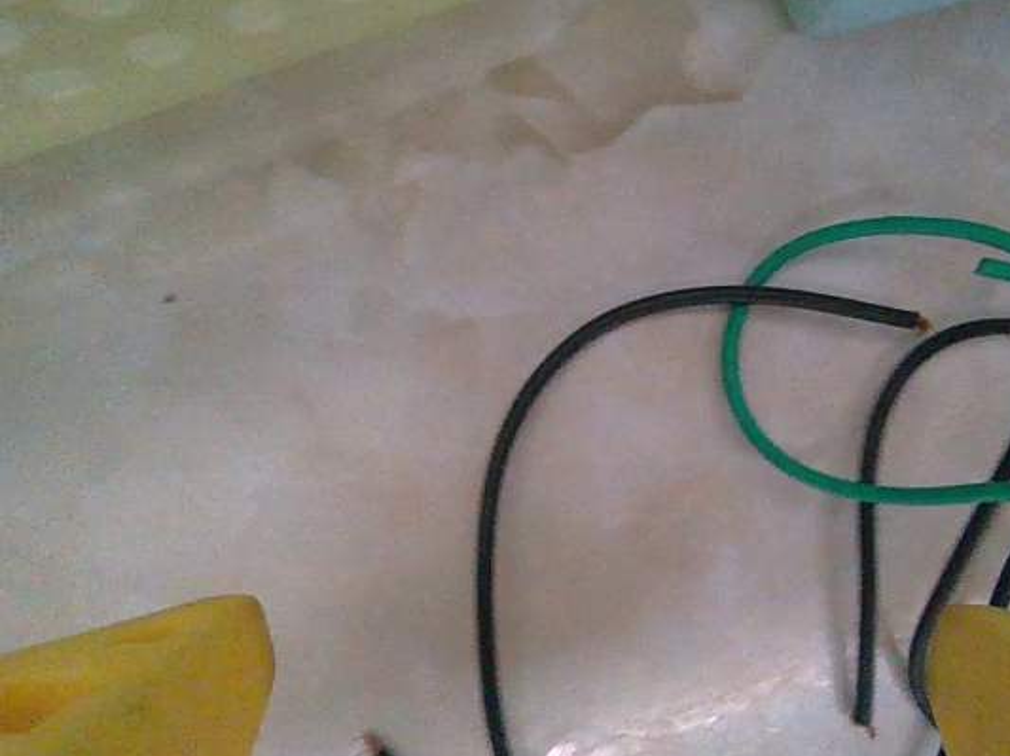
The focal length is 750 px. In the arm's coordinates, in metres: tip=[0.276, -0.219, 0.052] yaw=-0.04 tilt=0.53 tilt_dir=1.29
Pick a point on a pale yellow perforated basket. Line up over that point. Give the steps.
Pale yellow perforated basket: at (137, 10)
Spot straight below the gripper: (569, 573)
Gap right in the image ≈ -0.060 m
Gap up in the image ≈ 0.081 m
Image right, in the arm's axes = (cos(yaw), sin(yaw)) = (cos(-0.04), sin(-0.04)) = (0.999, -0.040)
Image up, in the arm's axes = (-sin(yaw), cos(yaw)) = (0.040, 0.999)
Move = gap right × image right + gap up × image up = -0.060 × (0.999, -0.040) + 0.081 × (0.040, 0.999) = (-0.057, 0.083) m
Goal = tip + move = (0.276, -0.219) + (-0.057, 0.083) = (0.219, -0.136) m
Length of the move = √((-0.057)² + 0.083²) = 0.101 m
Lined up before moving (within 0.02 m)? 0.101 ≥ 0.02, so no
